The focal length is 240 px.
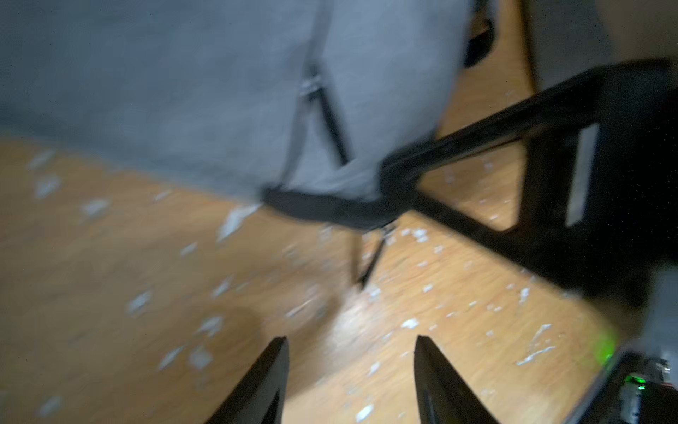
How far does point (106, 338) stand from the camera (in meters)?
0.08

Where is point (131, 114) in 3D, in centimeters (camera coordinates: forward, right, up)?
(8.0, -7.0, 3.0)

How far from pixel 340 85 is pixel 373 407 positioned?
0.15 meters

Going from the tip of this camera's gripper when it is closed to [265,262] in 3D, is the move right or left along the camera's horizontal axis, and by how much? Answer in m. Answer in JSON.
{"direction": "left", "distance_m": 0.034}

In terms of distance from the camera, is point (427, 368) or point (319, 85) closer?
point (427, 368)

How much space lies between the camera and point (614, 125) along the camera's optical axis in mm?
67

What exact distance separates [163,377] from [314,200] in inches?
3.40

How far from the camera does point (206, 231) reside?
0.10 meters

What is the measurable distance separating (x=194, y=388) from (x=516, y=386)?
8.76 inches

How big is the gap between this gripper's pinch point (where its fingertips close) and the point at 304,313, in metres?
0.03

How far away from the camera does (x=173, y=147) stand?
8.5cm

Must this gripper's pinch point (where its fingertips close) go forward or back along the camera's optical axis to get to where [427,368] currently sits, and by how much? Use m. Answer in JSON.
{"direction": "back", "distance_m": 0.022}

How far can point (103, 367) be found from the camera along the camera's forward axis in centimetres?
8.3

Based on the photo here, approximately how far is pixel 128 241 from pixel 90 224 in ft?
0.04

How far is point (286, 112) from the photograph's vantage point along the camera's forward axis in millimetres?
95

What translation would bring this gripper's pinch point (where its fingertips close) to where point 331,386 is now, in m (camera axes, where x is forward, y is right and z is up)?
(0.023, -0.005, -0.031)

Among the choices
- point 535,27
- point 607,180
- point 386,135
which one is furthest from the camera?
point 535,27

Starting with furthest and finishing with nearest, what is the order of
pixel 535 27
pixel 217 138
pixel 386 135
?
pixel 535 27 → pixel 386 135 → pixel 217 138

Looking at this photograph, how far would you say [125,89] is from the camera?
0.255ft

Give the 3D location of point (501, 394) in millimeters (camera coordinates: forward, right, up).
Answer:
(174, 118, -127)

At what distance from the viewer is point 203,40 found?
0.08 meters

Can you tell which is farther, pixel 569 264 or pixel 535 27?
pixel 535 27

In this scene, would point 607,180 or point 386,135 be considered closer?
point 607,180

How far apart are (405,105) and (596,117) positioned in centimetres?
6.8

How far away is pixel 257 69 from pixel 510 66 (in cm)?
20.8

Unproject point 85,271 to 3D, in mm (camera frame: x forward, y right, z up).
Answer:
(82, -88, -20)

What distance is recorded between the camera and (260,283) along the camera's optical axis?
10.5cm
